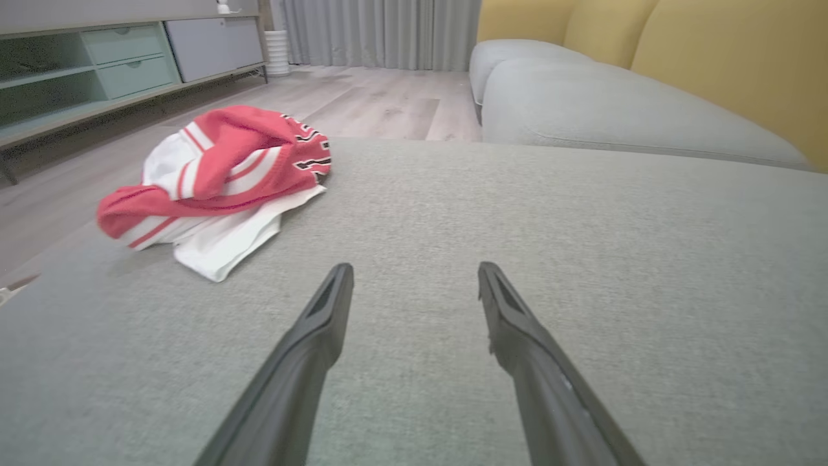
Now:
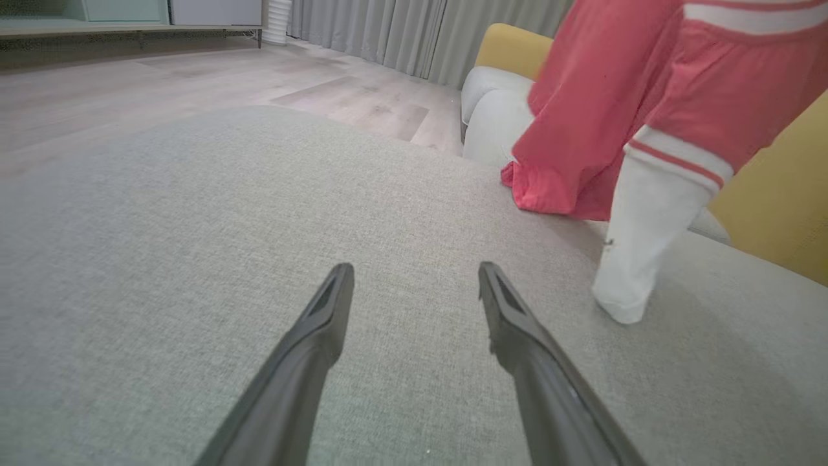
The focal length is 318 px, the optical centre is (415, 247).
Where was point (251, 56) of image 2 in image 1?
[261, 93]
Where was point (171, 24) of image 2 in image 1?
[182, 83]
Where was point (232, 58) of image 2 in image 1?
[244, 99]
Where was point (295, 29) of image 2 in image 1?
[295, 56]
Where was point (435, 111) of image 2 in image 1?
[446, 99]
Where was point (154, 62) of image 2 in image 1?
[177, 121]
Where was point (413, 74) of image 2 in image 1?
[416, 68]
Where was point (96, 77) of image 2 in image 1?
[129, 149]
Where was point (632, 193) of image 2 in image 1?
moved
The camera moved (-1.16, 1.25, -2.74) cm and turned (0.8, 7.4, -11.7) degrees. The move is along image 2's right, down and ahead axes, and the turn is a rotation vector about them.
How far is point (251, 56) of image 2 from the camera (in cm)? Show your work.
Same point in image 1: (261, 93)
Lens distortion: small
Without the rotation = (261, 93) rotated by (-0.8, -7.4, 11.7) degrees = (246, 54)
Disparity in x = 246 - 251 = -5 px, too small to triangulate
Depth by eye: about 218.8 cm
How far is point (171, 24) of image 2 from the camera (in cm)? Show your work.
Same point in image 1: (182, 83)
Lens distortion: too large to triangulate
Depth by eye: about 163.9 cm
